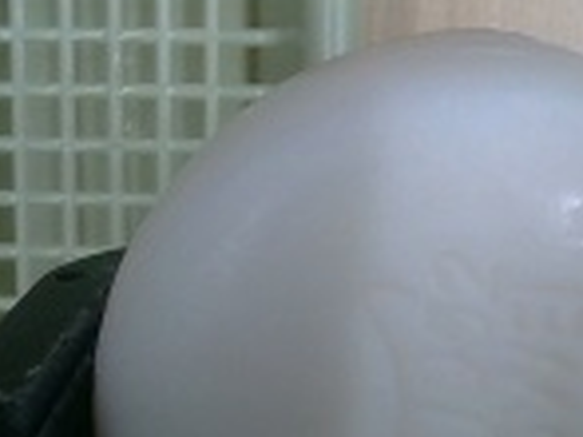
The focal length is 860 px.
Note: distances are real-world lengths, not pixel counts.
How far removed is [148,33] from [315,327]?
103mm

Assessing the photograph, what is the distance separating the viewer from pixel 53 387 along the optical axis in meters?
0.07

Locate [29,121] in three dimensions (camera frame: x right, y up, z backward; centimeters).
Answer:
(-4.6, 1.7, -15.9)

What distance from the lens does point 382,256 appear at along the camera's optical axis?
0.07 metres

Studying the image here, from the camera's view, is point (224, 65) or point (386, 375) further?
point (224, 65)

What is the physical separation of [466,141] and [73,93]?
0.11 metres

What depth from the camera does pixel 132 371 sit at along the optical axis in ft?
0.24

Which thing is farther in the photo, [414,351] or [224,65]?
[224,65]

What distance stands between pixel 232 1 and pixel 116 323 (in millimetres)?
94

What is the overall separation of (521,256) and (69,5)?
11.6 centimetres

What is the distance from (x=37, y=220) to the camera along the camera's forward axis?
6.34 inches

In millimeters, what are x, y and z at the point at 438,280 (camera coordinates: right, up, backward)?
(11, -5, -64)

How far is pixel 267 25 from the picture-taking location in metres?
0.16

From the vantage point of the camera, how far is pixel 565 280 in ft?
0.21

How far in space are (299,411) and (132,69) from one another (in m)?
0.10

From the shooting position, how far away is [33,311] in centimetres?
8.3

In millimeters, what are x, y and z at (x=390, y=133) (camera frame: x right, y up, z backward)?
(8, 7, -66)

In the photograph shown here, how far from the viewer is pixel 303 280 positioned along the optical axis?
0.07 meters

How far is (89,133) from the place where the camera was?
0.521 ft
